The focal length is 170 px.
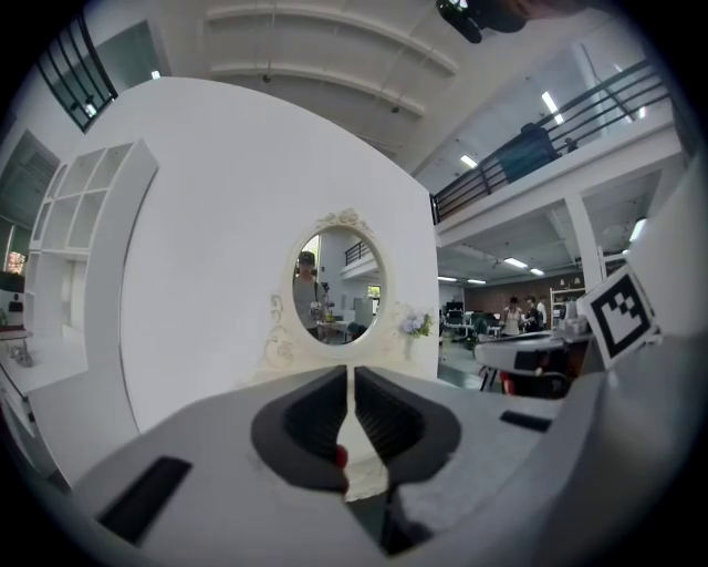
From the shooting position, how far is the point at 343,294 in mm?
786

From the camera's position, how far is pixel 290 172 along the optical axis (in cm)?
73.1

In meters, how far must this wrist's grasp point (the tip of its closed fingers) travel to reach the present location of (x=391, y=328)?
0.756

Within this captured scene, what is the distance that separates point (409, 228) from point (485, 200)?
7.603 ft

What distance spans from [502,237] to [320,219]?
13.105 feet

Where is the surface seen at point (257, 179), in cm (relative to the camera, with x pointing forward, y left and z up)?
(67.2, 46.7, 51.2)

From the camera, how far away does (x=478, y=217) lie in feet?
7.596

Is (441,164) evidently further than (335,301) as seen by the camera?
Yes

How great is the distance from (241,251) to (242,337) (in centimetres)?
35.1

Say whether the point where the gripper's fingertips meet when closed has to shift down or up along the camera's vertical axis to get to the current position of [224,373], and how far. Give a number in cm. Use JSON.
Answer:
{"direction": "down", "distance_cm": 31.3}

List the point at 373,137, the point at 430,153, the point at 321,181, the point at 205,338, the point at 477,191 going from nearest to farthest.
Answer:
the point at 205,338
the point at 321,181
the point at 477,191
the point at 430,153
the point at 373,137

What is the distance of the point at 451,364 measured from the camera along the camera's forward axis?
290.8cm

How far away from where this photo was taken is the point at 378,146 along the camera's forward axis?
4182 mm

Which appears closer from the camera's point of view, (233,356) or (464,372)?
(233,356)

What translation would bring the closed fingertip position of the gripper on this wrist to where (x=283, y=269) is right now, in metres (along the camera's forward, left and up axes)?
(0.557, 0.297, 0.117)

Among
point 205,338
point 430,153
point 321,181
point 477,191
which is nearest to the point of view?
point 205,338

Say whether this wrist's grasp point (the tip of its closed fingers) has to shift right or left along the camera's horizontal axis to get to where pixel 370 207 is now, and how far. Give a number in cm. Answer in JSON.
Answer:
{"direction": "right", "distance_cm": 8.4}

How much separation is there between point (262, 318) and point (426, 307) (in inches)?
32.35

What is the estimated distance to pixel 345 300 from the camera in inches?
30.89

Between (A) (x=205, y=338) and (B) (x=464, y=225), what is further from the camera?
(B) (x=464, y=225)

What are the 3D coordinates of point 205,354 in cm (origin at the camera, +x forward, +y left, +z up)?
(52.9, 61.2, -29.0)

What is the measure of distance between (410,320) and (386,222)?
1.827ft

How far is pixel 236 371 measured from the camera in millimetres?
558

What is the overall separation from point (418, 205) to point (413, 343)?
911 mm

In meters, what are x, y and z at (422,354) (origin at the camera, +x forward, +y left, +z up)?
(0.898, -0.402, -0.410)

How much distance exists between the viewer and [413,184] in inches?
42.71

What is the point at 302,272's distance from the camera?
71.2cm
